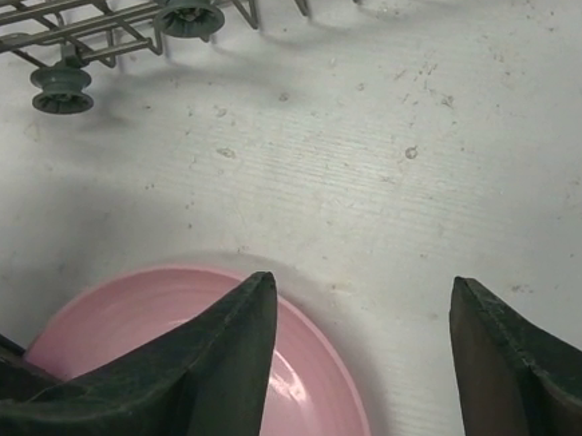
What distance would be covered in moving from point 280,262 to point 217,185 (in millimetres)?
57

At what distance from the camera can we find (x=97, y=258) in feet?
1.15

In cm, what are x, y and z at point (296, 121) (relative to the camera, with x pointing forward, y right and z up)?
(32.5, 0.4, 5.4)

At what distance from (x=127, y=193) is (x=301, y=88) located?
0.12m

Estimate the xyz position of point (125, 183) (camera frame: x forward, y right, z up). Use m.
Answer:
(0.349, -0.093, 0.020)

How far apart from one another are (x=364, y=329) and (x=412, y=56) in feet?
0.49

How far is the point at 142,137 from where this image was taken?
0.35m

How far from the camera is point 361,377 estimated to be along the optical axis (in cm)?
30.2

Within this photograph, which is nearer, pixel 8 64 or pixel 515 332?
pixel 515 332

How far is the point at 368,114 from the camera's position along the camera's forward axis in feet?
1.03

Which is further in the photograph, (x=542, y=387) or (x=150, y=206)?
(x=150, y=206)

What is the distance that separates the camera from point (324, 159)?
31.8 centimetres

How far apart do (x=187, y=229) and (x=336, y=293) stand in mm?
92

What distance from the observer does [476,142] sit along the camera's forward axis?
0.30 m

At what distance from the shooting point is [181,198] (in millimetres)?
338

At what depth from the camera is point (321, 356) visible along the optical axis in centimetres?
29.9

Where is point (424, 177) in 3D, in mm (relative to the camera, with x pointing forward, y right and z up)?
(302, 71, 22)

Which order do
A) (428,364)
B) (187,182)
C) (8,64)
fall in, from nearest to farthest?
1. (428,364)
2. (187,182)
3. (8,64)

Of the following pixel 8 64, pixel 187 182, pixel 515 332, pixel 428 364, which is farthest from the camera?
pixel 8 64

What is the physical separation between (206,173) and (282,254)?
0.210 feet

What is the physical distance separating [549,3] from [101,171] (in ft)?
0.88

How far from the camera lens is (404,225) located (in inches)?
11.92
